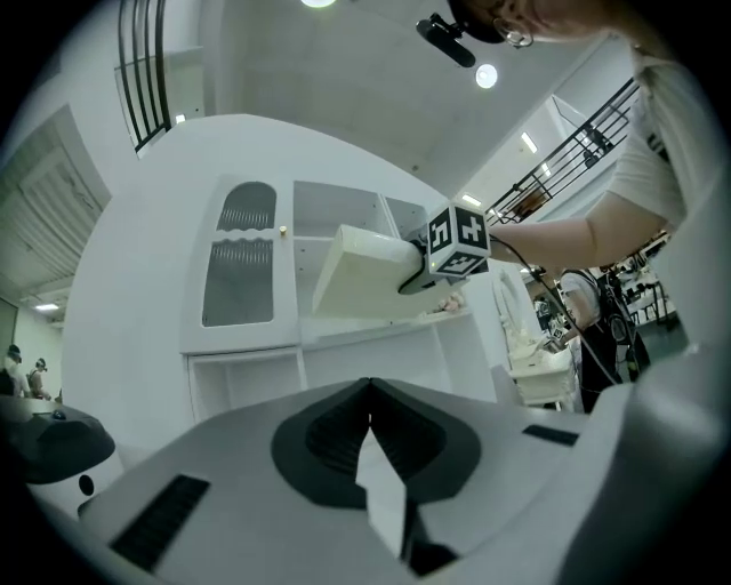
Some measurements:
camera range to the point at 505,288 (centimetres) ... 141.5
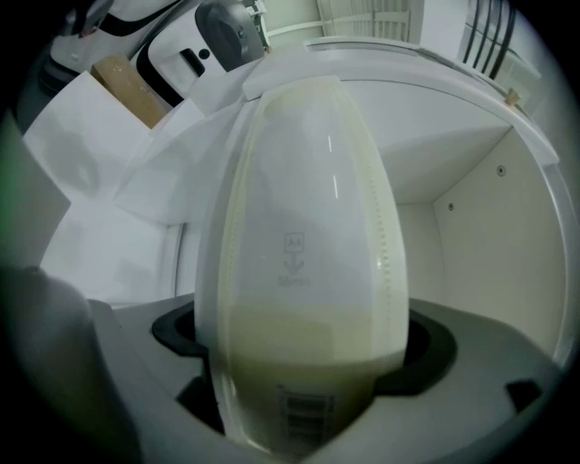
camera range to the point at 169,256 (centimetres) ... 38.6
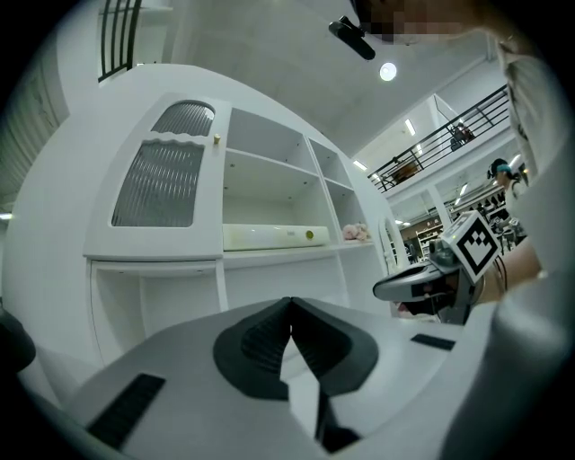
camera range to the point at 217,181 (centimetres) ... 29.4
